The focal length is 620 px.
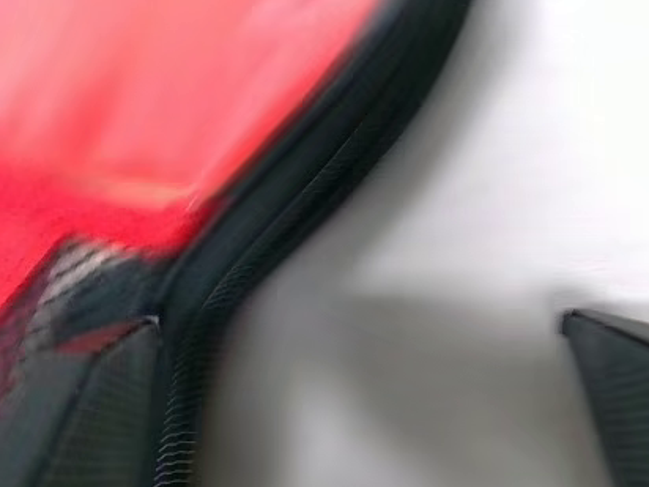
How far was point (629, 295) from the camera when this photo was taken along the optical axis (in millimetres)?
104

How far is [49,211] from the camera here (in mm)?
121

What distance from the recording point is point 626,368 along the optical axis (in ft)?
0.284

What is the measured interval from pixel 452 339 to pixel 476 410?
0.042ft

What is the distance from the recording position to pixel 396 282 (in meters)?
0.117

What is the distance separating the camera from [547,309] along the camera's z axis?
0.351ft

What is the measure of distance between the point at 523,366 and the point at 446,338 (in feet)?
0.045

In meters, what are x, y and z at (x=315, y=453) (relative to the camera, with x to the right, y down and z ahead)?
(-0.002, 0.039, 0.114)

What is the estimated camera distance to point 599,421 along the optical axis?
0.308 feet

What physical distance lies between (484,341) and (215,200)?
0.052 m

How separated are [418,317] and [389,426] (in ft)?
0.066

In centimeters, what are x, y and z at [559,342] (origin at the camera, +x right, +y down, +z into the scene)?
(3.9, 1.7, 10.5)

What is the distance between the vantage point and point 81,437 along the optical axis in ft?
0.220

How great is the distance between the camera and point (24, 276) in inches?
4.71

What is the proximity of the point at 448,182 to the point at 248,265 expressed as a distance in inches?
1.57

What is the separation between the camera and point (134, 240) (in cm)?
11.0

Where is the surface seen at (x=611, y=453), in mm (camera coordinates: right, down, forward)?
(42, 30, 90)

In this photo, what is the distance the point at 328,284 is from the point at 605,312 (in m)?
0.049
